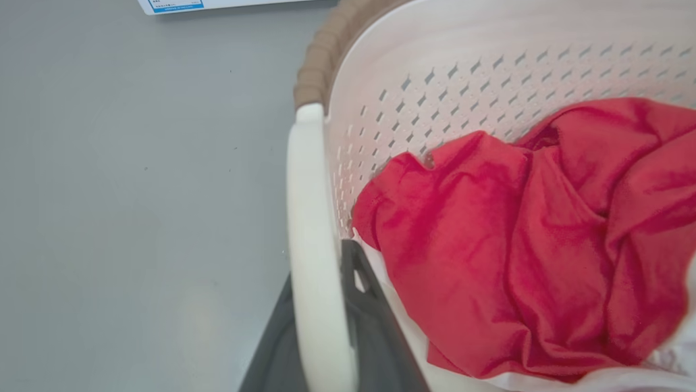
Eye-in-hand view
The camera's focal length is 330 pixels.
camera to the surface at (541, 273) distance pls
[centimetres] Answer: 18.1 cm
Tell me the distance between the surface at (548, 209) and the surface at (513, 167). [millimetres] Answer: 31 mm
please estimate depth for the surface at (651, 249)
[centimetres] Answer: 15.8 cm
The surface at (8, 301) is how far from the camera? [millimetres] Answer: 350 mm
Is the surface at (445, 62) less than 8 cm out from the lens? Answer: no
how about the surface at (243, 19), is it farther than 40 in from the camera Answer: no
